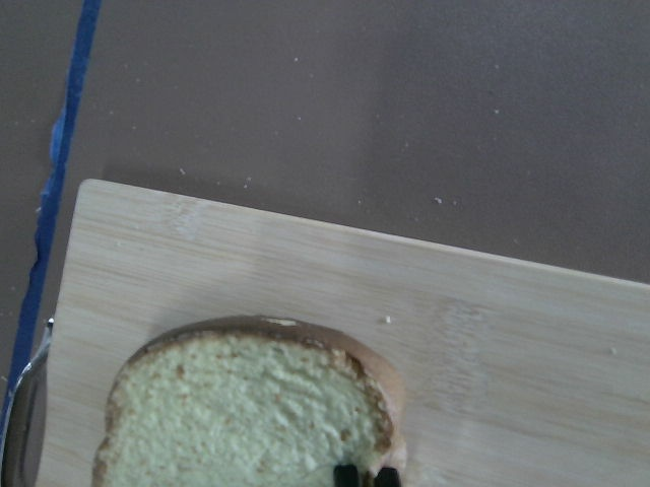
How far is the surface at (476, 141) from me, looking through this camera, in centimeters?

17.5 cm.

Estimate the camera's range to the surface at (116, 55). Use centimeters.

Estimated at 21.5 cm.

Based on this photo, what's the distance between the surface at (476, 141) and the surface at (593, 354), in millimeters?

It comes to 83 mm.

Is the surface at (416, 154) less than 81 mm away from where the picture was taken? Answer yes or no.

no

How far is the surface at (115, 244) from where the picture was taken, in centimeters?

About 19.3 cm from the camera.

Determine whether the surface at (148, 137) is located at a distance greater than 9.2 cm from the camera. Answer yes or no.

yes

